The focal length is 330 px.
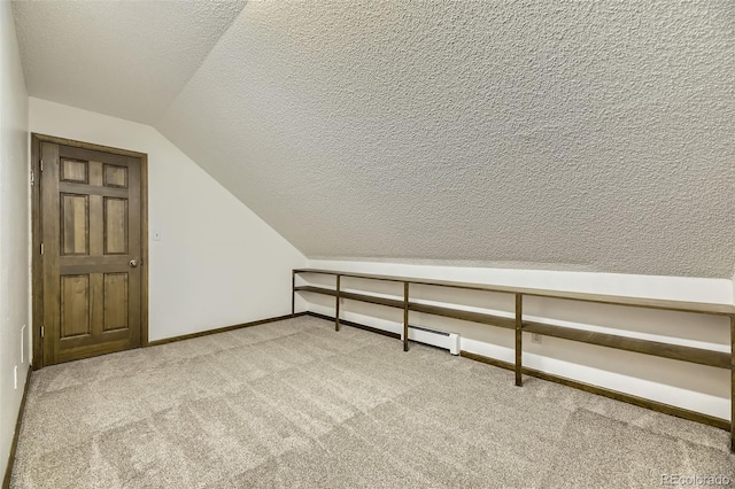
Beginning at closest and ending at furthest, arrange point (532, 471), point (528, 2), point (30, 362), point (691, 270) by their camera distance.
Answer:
point (528, 2), point (532, 471), point (691, 270), point (30, 362)

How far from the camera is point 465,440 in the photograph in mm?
1820

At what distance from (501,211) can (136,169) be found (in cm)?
349

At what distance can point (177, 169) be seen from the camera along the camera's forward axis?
11.9ft

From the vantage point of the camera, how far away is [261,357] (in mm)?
3121

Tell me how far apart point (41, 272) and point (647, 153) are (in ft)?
14.3

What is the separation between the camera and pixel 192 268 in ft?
12.3

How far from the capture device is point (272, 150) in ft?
9.43

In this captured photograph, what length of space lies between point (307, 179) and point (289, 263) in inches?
78.3

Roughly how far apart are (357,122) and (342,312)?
2931mm

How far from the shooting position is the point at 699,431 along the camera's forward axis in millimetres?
1917

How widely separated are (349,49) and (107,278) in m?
3.15

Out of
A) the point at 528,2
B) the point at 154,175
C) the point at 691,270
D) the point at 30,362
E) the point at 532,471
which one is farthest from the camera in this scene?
the point at 154,175

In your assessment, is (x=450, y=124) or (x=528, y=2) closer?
(x=528, y=2)

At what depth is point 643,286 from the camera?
2.26m

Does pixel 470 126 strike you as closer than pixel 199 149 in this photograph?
Yes

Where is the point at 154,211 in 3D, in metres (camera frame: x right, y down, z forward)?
(-2.23, -0.34, 3.46)

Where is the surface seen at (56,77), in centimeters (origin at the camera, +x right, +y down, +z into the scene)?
(-232, -125, 246)

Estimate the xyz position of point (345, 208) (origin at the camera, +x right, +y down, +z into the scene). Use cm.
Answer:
(-21, -34, 314)

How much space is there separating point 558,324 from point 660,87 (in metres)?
1.86

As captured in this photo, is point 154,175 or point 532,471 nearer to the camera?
point 532,471

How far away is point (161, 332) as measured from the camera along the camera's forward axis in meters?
3.52

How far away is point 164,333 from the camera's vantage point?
11.6 ft
